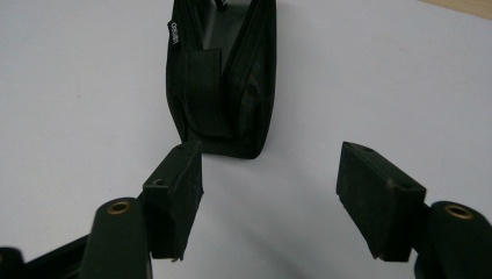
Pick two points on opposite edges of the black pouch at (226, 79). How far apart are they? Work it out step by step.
Physical size ≈ 6.4 cm
Edges: (166, 79), (274, 79)
Size in pixels = 274 − 166 = 108 px
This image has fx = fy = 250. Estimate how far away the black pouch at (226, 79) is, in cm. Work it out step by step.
Depth = focal length × physical size / size in pixels = 250 × 6.4 / 108 = 14.8 cm
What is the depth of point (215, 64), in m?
0.13
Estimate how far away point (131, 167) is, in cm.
17.9
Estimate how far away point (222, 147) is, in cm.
16.2
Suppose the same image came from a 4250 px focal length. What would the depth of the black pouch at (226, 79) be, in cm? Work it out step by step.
Depth = focal length × physical size / size in pixels = 4250 × 6.4 / 108 = 251.9 cm
